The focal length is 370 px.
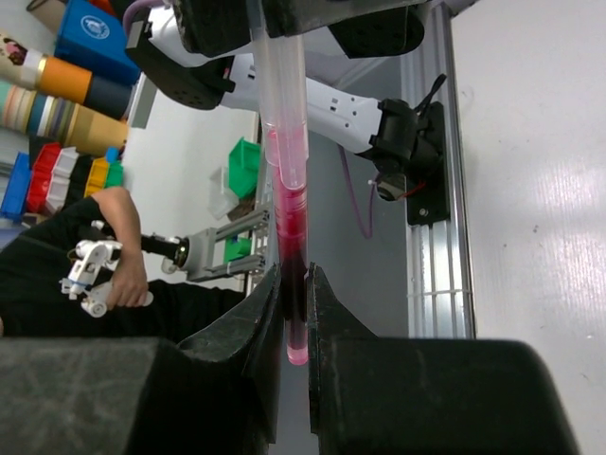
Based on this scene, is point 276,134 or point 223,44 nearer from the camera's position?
point 223,44

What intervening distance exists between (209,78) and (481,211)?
38.5 cm

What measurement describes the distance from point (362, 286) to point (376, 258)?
5.6 cm

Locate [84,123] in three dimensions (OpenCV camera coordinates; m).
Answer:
(-1.354, -0.611, 2.214)

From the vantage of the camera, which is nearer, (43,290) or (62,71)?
(43,290)

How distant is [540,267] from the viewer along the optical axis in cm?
43.1

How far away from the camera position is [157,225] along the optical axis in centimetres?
214.4

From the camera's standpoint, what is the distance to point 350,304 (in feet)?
2.14

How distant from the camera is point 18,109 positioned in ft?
6.53

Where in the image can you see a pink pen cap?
(294, 303)

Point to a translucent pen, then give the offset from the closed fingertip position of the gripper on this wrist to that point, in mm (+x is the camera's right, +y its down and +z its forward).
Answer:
(282, 85), offset (-1, -50, -66)

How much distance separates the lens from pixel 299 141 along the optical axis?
9.4 cm

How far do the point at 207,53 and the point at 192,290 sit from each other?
1.12m

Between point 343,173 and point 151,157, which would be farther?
point 151,157

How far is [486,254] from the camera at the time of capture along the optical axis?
486mm

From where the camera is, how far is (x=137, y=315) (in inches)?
37.84

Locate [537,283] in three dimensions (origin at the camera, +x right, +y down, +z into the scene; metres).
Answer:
(0.265, 0.068, 0.429)

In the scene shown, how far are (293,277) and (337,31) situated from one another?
0.648 ft

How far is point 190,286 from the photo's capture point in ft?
3.71
